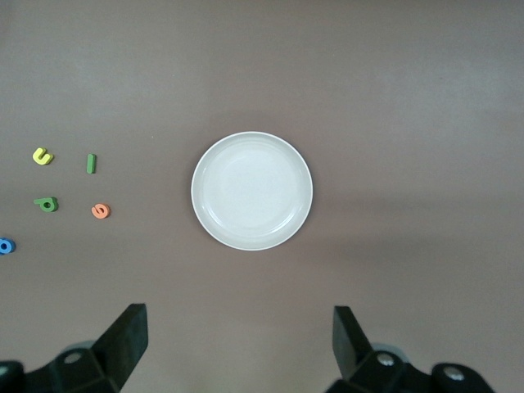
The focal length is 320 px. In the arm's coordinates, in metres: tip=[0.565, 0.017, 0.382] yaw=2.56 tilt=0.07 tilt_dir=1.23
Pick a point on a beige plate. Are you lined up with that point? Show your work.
Beige plate: at (251, 190)
Going straight down, the gripper lands at: (251, 192)
Gap right in the picture ≈ -0.001 m
Gap up in the picture ≈ 0.003 m
Picture right, in the arm's axes = (cos(yaw), sin(yaw)) = (cos(2.56), sin(2.56)) = (-0.836, 0.549)
Picture up, in the arm's axes = (-sin(yaw), cos(yaw)) = (-0.549, -0.836)
Move = gap right × picture right + gap up × picture up = -0.001 × (-0.836, 0.549) + 0.003 × (-0.549, -0.836) = (-0.001, -0.003) m
New position = tip + move = (0.565, 0.017) + (-0.001, -0.003) = (0.564, 0.014) m
Length of the move = √((-0.001)² + (-0.003)²) = 0.003 m
Lined up (within 0.02 m)? 0.003 < 0.02, so yes
